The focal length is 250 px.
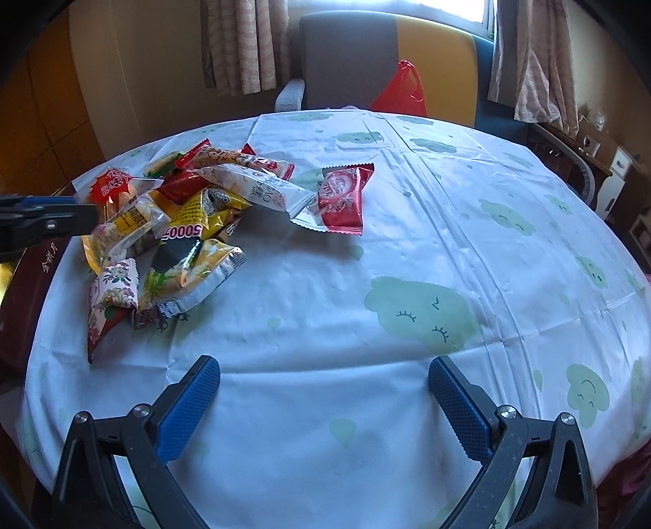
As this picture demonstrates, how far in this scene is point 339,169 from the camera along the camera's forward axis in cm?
20.5

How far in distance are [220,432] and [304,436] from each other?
0.04m

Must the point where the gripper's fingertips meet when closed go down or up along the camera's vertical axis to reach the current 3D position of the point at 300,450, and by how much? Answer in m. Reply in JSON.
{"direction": "down", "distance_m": 0.034}

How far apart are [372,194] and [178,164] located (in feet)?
0.62

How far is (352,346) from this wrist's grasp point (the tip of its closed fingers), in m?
0.02

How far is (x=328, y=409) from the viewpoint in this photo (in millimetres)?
100

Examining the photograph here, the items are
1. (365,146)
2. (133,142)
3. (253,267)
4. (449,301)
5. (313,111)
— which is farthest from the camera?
(133,142)

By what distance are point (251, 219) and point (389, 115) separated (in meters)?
0.34

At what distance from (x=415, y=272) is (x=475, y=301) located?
1.66 inches

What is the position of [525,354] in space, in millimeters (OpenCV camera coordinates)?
(120, 42, 108)

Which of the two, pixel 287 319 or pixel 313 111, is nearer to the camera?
pixel 287 319

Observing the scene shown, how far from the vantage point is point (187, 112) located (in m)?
0.99

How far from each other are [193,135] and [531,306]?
1.653 ft

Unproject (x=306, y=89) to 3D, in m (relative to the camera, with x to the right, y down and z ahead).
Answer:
(-0.068, -0.761, 0.763)

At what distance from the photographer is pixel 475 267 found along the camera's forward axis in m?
0.15

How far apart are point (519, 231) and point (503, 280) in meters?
0.08

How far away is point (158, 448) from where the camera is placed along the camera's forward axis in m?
0.05

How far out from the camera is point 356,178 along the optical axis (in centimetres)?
18.3

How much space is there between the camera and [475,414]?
0.207 ft

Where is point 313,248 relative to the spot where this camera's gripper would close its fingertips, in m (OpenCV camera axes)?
(-0.008, -0.059, 0.032)

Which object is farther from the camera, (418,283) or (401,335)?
(418,283)

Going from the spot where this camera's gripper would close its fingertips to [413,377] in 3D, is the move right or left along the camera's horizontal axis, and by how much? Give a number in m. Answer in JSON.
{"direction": "right", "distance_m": 0.041}

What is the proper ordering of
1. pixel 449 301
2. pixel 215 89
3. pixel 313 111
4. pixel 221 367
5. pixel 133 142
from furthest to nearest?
1. pixel 133 142
2. pixel 215 89
3. pixel 313 111
4. pixel 449 301
5. pixel 221 367

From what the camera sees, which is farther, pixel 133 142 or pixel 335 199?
pixel 133 142

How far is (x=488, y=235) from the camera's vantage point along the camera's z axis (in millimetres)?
171

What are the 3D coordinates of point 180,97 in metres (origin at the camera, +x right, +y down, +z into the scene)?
(-0.784, -1.024, 0.911)

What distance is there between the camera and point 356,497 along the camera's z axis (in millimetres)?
75
